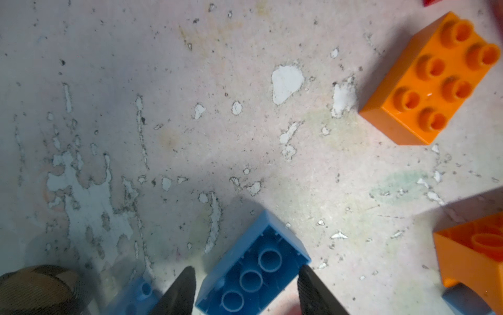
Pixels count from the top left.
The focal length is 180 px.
(1) Would the left-right distance between the blue brick seen at (137,299) and the blue lego seen at (257,268) start shrinking if the blue brick seen at (137,299) rolled toward the left of the picture?
a: yes b: no
Solution: b: no
(2) Suppose the blue lego seen at (257,268) was accidentally set down in the blue brick seen at (137,299)'s spot. To return it, should it go right or left in this view?
a: left b: right
Solution: b: right
